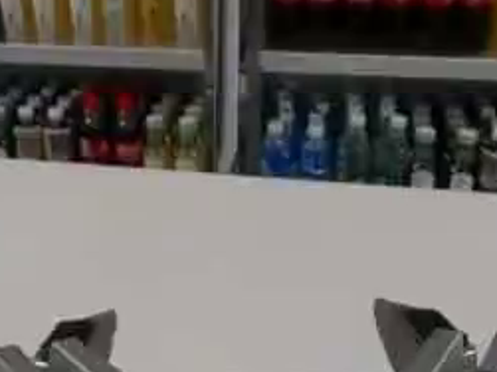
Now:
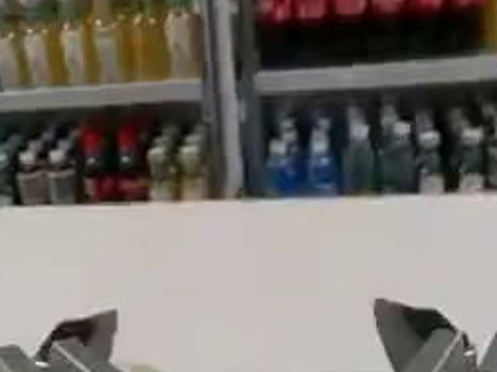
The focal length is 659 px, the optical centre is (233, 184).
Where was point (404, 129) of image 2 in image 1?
[402, 122]
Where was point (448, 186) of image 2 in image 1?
[438, 184]
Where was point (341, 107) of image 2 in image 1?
[341, 94]
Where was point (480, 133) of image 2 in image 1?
[475, 134]
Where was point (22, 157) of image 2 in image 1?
[20, 110]
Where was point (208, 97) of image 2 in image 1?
[212, 70]
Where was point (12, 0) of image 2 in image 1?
out of view
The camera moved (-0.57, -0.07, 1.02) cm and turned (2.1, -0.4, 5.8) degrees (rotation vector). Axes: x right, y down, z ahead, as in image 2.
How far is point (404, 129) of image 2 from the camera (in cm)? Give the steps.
Match in image 1: (402, 122)
Lens distortion: small
Corrected for the turn = (402, 122) rotated by (-2.1, 0.4, -5.8) degrees = (400, 129)
Parallax in x = 400 - 404 = -4 px, too small to triangulate
Depth ~ 130.8 cm
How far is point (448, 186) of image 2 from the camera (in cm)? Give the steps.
Match in image 1: (438, 184)
Lens distortion: small
Corrected for the turn = (438, 184) rotated by (-2.1, 0.4, -5.8) degrees = (443, 187)
Parallax in x = 443 - 448 = -5 px, too small to triangulate
Depth ~ 133.3 cm
